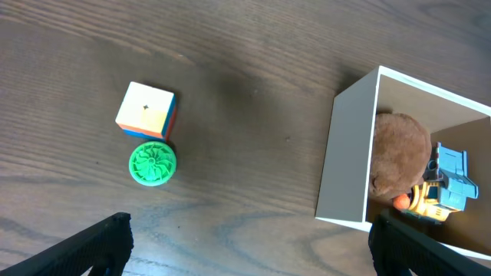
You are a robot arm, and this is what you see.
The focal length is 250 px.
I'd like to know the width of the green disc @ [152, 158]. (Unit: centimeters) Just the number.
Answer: 5.1
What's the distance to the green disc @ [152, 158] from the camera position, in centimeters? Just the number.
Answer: 28.4
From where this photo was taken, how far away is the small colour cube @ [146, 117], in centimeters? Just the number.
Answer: 27.0
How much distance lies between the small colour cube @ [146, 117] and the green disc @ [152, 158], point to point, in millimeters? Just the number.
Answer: 47
